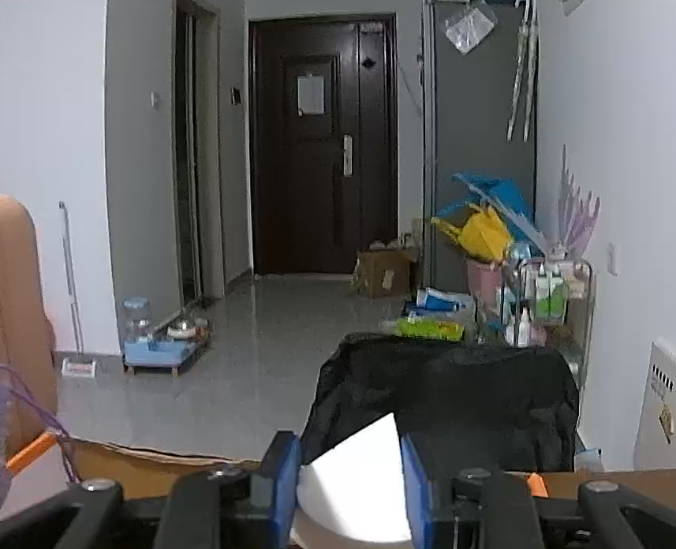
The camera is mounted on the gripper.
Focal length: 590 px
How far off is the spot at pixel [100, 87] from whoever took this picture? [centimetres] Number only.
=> 247.5
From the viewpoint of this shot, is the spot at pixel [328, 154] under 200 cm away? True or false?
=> False
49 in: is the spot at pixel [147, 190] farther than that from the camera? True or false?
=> True
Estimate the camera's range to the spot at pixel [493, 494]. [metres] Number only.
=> 0.089
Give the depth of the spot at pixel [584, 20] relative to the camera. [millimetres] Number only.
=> 1787
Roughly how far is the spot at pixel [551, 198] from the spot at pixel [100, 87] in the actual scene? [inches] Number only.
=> 82.3
